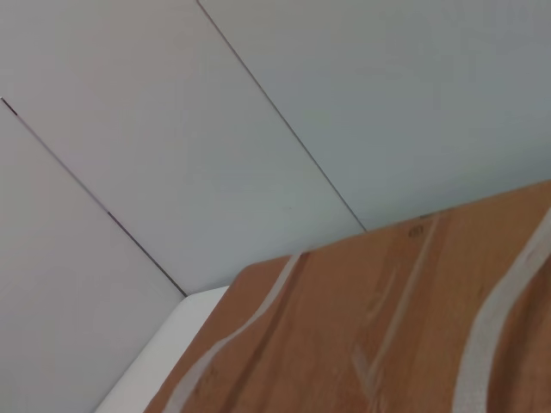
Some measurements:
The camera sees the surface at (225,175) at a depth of 0.775 m.
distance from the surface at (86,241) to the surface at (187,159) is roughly 0.293 m
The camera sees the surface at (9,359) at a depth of 0.862 m.
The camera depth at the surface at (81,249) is 0.940 m.
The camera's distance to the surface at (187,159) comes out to 0.790 m.
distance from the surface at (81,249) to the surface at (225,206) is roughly 0.306 m
